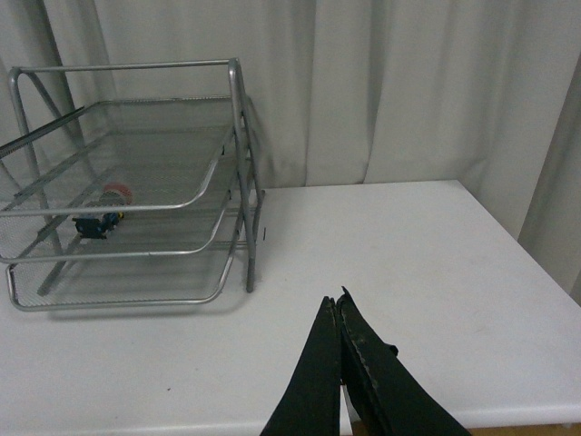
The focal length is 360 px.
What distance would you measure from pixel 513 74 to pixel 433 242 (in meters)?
0.31

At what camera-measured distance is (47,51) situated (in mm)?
567

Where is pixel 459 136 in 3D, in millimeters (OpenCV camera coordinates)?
(317, -161, 676)

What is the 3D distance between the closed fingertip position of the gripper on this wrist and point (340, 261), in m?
0.44

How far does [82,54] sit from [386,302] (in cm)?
58.2

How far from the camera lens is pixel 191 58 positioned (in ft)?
1.94

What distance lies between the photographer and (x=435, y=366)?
0.38 m

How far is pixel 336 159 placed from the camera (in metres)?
0.70

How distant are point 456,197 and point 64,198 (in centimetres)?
62.5

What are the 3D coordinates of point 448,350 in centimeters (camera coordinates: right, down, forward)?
(17.2, 14.0, 39.4)

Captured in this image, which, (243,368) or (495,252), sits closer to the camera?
(243,368)

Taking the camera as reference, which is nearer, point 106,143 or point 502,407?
point 502,407

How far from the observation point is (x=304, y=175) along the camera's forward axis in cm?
72.7

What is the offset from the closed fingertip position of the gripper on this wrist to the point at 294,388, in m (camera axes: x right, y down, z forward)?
(-0.007, 0.008, -0.034)

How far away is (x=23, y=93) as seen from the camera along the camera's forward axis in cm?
57.4

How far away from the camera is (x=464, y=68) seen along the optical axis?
23.77 inches

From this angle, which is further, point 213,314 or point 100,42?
point 100,42

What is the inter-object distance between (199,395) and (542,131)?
645 millimetres

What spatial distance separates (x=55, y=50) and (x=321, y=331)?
0.69m

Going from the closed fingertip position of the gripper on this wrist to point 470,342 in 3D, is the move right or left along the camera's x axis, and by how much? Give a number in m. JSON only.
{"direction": "right", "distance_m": 0.193}

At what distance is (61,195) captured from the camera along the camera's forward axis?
0.42m

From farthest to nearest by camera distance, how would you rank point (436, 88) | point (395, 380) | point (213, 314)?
point (436, 88), point (213, 314), point (395, 380)

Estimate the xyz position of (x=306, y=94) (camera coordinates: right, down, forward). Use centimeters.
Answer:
(2.7, -22.6, 63.9)

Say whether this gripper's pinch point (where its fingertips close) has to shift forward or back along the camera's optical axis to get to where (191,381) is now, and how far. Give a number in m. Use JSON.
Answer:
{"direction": "forward", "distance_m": 0.270}

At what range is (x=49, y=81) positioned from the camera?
0.56 m

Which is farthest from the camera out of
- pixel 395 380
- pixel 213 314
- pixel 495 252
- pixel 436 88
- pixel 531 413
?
pixel 436 88

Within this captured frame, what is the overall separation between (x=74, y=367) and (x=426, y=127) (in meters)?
0.65
